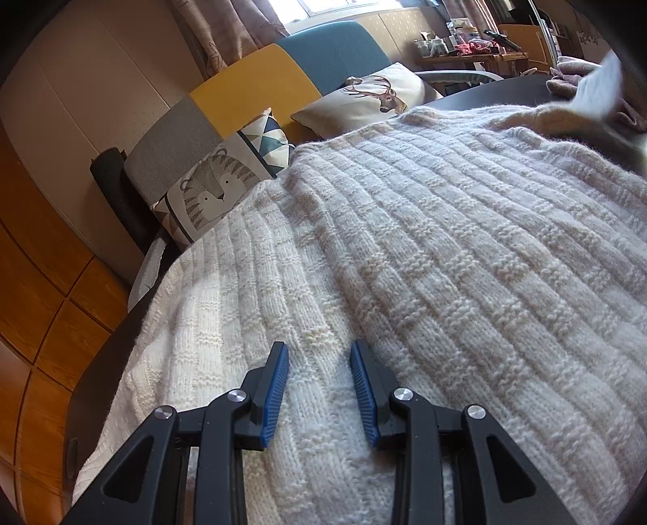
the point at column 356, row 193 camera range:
18cm
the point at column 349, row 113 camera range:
61cm
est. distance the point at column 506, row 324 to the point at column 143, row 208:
109cm
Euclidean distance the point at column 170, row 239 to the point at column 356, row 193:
80cm
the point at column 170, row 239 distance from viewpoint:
75cm
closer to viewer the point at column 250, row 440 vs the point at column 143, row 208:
The point at column 250, row 440
